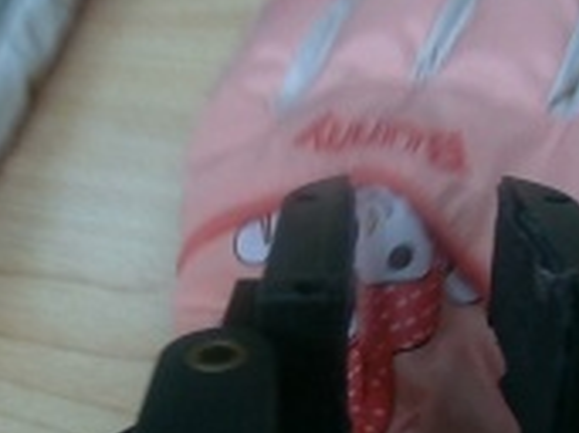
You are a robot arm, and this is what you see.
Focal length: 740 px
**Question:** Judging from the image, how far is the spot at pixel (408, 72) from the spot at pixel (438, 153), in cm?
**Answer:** I'd say 3.0 cm.

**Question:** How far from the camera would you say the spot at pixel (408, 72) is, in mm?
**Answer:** Looks like 157 mm.

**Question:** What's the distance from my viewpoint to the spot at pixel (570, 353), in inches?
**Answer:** It's about 2.8 in away.

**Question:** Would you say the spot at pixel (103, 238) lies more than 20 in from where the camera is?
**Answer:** no

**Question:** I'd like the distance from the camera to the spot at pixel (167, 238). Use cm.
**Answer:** Its depth is about 17.6 cm.

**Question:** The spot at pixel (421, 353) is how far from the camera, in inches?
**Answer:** Somewhere near 4.4 in.

